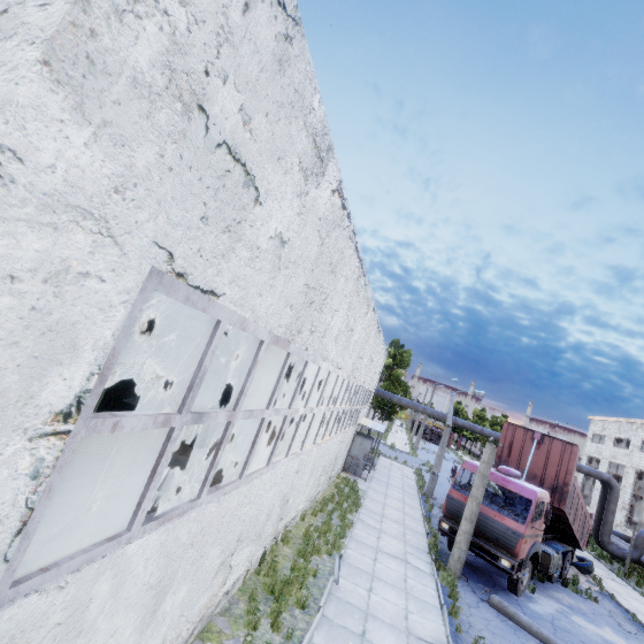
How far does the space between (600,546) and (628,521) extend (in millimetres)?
12562

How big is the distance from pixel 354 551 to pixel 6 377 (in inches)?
493

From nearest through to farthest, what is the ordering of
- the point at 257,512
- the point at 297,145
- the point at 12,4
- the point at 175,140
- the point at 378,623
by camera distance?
the point at 12,4 → the point at 175,140 → the point at 297,145 → the point at 257,512 → the point at 378,623

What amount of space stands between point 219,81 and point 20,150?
158 centimetres

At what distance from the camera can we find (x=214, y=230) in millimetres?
3345

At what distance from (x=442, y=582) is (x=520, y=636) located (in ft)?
7.80

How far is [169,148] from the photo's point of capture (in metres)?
2.58

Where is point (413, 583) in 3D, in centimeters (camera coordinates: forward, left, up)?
(1130, -279, -792)

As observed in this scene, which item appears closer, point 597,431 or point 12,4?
point 12,4

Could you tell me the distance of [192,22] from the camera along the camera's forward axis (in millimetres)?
2404

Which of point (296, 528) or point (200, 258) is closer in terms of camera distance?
point (200, 258)

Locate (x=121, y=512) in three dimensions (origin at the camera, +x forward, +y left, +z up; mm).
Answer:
(9314, 4866, -4616)

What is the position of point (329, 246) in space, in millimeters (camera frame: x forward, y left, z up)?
(6537, -142, 1355)

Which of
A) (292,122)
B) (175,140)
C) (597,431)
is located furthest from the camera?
(597,431)

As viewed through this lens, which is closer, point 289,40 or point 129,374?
point 289,40

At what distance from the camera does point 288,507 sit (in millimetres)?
10519

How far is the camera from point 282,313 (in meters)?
5.48

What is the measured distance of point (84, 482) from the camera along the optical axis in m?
10.1

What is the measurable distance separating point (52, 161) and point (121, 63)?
0.69 metres

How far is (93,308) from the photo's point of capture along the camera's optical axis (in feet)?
8.05

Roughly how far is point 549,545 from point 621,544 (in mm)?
15061

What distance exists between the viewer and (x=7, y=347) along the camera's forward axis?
204 cm

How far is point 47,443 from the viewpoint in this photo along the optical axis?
248cm
